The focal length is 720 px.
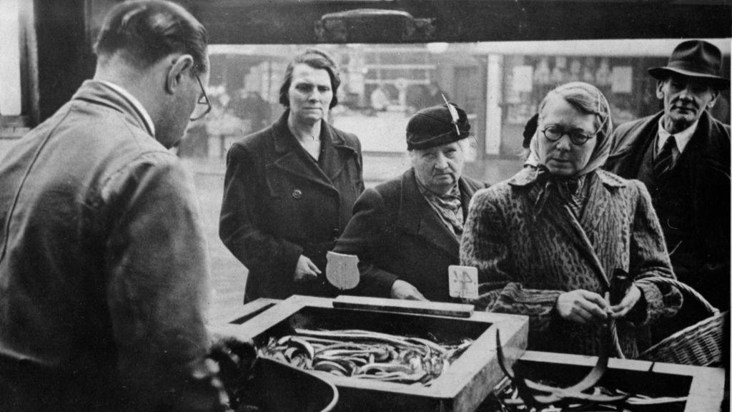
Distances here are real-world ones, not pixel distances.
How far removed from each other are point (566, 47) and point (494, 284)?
0.89 meters

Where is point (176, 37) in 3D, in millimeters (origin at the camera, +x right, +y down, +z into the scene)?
(-467, -415, 1784)

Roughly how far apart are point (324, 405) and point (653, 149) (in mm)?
1524

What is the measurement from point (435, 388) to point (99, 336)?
81cm

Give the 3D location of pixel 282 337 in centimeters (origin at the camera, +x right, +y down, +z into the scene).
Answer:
(-29, 46, 252)

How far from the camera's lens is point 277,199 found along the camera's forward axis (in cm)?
288

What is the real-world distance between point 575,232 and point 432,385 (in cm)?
94

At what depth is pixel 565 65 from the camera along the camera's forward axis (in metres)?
2.56

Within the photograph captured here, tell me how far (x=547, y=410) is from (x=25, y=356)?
4.59 ft

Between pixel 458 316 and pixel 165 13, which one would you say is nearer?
pixel 165 13

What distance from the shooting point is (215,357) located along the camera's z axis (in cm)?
179

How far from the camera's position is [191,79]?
1843 millimetres

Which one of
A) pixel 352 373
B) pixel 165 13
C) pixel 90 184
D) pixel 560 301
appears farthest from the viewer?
pixel 560 301

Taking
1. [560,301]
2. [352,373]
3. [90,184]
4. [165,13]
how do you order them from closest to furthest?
[90,184] < [165,13] < [352,373] < [560,301]

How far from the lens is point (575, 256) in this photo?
2508 mm

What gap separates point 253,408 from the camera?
196cm

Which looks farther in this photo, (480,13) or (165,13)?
(480,13)

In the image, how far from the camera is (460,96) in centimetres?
266

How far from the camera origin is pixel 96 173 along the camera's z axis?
4.89ft

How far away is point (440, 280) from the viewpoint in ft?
9.12

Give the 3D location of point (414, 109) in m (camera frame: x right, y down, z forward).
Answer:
(0.18, -0.36, 2.72)

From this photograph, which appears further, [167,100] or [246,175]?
[246,175]

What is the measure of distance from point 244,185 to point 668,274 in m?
1.62
